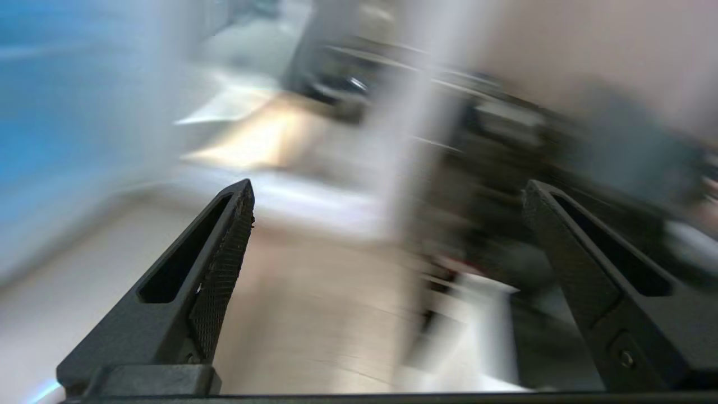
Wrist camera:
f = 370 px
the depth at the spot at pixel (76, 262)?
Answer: The distance from the camera to the spot at pixel (76, 262) is 0.464 meters.
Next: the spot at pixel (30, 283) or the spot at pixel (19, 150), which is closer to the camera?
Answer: The nearer to the camera, of the spot at pixel (30, 283) and the spot at pixel (19, 150), is the spot at pixel (30, 283).
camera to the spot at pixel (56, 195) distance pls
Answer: Seen from the camera, the spot at pixel (56, 195) lies at a depth of 0.479 meters.
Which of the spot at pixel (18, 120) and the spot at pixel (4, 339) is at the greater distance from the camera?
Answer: In terms of distance to the camera, between the spot at pixel (18, 120) and the spot at pixel (4, 339) the larger belongs to the spot at pixel (18, 120).
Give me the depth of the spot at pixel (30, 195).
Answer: The spot at pixel (30, 195) is at a depth of 0.466 meters.
